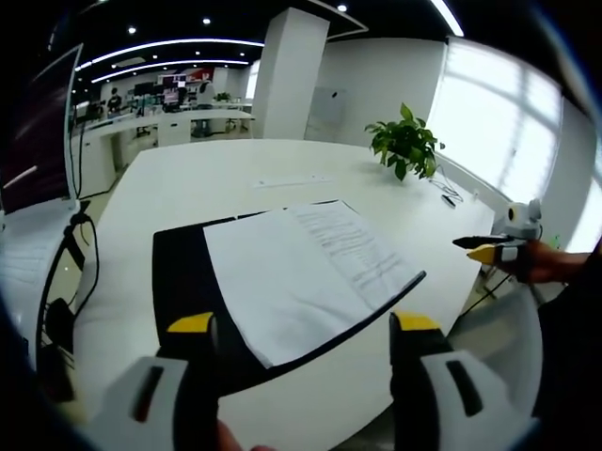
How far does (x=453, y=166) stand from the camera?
1.79m

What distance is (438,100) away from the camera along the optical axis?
1.68 m

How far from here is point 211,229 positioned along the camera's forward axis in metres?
0.37

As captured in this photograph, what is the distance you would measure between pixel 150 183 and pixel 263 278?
0.50 metres

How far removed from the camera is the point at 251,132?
2924 mm

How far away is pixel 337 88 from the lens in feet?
9.24

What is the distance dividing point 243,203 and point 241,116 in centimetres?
211.8

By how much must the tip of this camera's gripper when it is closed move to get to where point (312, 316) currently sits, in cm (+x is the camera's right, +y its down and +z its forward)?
(1.0, 6.8, 14.0)

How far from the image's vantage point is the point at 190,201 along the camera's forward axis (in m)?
0.44

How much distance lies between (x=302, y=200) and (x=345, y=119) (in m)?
2.99

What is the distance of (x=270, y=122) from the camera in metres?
2.60

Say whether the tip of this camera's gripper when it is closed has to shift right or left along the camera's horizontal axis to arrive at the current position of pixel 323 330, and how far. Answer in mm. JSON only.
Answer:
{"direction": "right", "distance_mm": 23}

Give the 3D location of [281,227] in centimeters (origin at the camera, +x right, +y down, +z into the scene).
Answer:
(-4.4, 0.5, 40.7)

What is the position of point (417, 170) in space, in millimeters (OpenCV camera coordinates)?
(599, -289, 892)

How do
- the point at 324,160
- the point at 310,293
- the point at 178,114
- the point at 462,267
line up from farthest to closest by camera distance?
the point at 178,114
the point at 324,160
the point at 462,267
the point at 310,293

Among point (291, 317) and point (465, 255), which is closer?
point (291, 317)

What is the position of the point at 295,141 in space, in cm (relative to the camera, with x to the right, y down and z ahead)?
(-4.6, -52.2, 115.4)

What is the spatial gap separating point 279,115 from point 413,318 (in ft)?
10.03

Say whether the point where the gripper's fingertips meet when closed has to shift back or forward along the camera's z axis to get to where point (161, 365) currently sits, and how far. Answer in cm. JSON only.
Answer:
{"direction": "back", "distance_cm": 7.0}

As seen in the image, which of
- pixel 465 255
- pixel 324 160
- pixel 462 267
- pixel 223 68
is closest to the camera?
pixel 462 267

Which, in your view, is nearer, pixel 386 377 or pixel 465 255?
pixel 386 377

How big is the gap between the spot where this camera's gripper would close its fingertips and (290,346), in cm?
13.8

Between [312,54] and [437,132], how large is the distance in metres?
2.08

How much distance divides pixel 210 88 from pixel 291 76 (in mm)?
2197

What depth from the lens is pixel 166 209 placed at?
1.290 ft

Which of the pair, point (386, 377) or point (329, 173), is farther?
point (329, 173)

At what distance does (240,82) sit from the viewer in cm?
579.7
